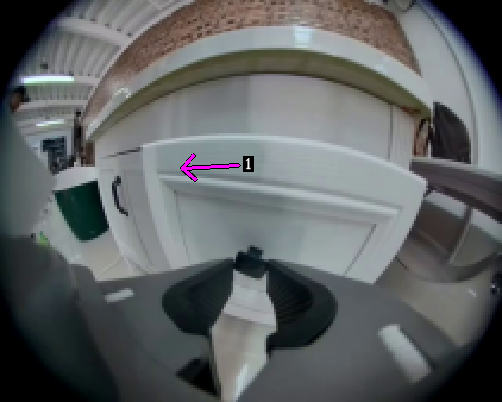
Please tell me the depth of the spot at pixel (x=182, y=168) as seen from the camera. 9.9 cm.
